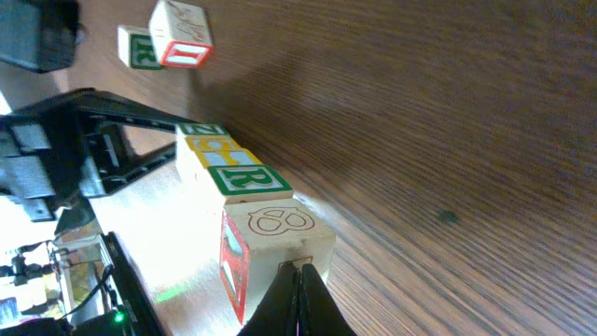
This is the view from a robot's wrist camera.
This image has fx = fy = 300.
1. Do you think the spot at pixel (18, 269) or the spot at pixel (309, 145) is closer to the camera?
the spot at pixel (309, 145)
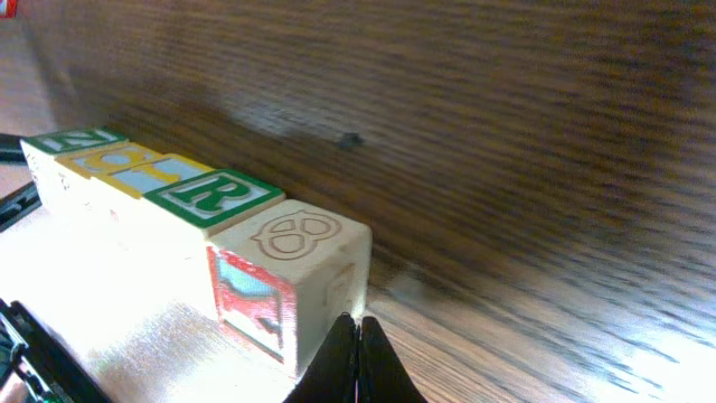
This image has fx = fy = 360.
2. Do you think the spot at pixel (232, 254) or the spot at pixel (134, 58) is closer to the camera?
the spot at pixel (232, 254)
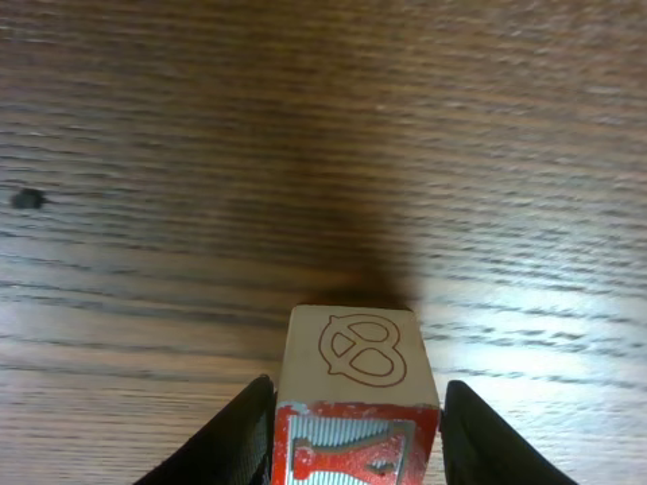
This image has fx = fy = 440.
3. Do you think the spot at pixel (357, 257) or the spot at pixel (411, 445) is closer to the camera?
the spot at pixel (411, 445)
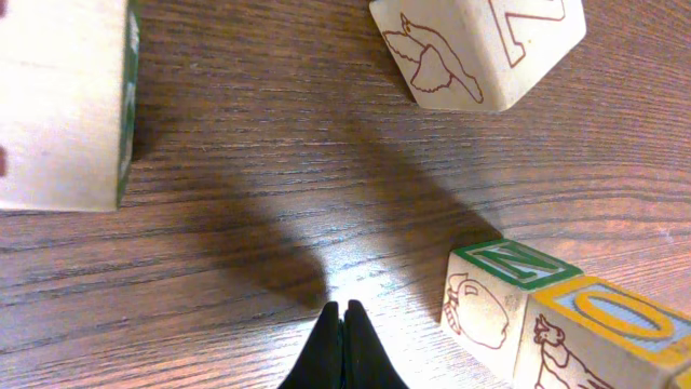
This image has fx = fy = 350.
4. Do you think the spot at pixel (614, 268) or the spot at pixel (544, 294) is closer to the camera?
the spot at pixel (544, 294)
